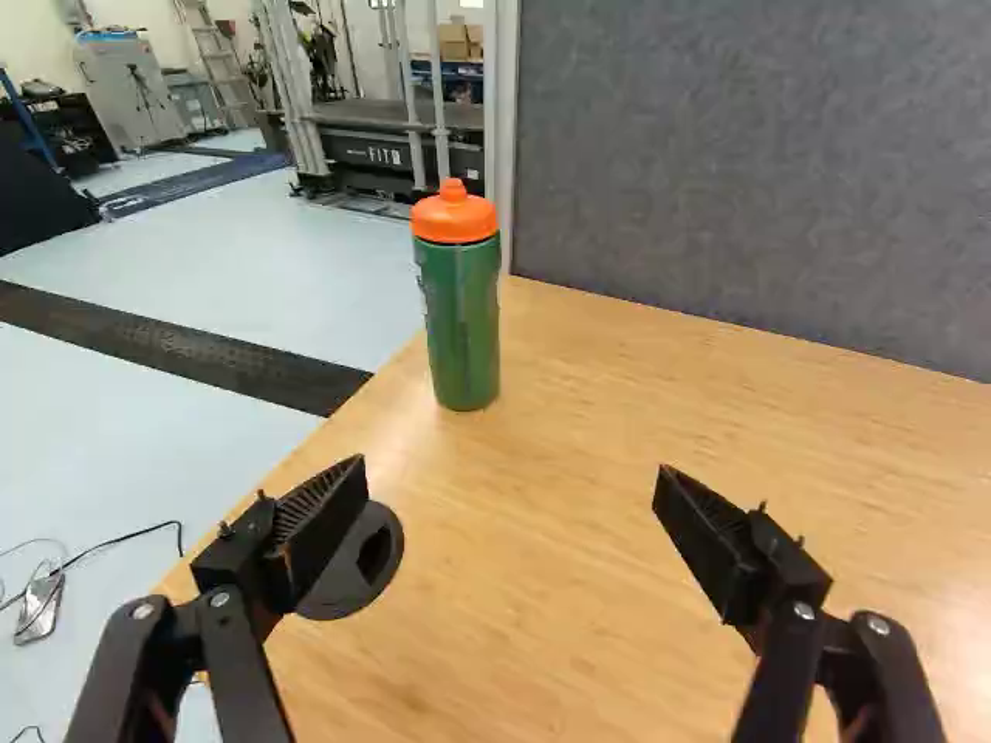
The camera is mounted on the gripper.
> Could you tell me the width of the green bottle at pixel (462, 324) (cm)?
6.5
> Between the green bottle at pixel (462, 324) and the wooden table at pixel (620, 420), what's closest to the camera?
green bottle
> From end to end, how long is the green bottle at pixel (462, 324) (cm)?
22.3
